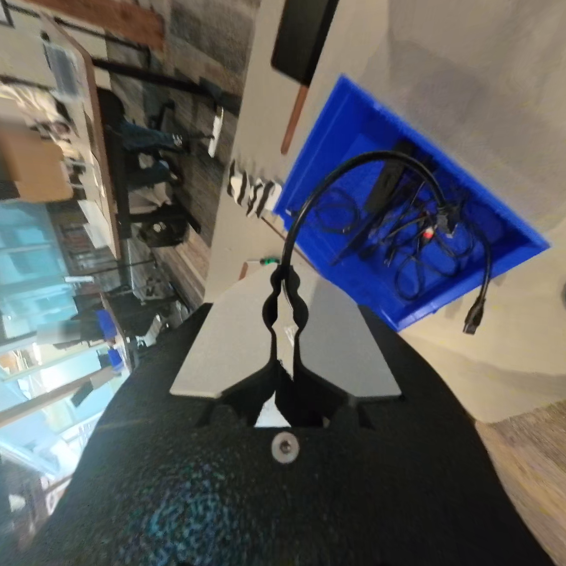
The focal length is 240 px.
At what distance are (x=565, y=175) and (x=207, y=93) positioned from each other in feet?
6.645

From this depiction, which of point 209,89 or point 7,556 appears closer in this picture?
point 209,89

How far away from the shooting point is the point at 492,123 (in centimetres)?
28.0

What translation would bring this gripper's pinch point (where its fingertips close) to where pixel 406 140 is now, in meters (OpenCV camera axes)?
(0.174, -0.192, 0.191)

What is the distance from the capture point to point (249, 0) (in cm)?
122.3

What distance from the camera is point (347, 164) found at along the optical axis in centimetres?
12.7

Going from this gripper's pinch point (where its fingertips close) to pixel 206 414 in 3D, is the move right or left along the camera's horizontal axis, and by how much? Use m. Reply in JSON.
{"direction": "left", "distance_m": 0.020}

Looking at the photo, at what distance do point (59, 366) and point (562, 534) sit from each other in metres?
6.560

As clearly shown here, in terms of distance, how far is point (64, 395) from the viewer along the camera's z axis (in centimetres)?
382.6

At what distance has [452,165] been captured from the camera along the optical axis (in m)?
0.239

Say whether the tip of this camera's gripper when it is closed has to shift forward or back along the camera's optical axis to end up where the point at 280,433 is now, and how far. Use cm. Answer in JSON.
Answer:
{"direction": "back", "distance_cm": 9.2}

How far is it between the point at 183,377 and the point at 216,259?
79.2cm

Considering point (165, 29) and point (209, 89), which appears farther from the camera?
point (165, 29)

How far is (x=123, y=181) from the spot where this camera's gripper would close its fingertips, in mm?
1863

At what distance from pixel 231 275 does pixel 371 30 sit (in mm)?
628

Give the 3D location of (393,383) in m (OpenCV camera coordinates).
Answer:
(0.031, 0.028, 0.067)

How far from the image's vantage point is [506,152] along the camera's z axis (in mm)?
279

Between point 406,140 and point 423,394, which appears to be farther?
point 406,140

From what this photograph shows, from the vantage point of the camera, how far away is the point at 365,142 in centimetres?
38.0

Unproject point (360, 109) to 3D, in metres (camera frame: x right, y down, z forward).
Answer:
(0.112, -0.249, 0.341)

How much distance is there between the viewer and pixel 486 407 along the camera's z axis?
1.207ft

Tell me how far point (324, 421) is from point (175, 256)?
3.017 m

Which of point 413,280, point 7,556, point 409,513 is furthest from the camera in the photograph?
point 7,556

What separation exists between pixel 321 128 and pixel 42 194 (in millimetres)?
1797

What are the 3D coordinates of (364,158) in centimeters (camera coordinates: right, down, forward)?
(4.5, -6.9, 13.2)

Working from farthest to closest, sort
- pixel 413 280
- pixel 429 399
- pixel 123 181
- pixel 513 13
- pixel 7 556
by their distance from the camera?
1. pixel 7 556
2. pixel 123 181
3. pixel 413 280
4. pixel 513 13
5. pixel 429 399

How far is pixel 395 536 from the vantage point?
39 millimetres
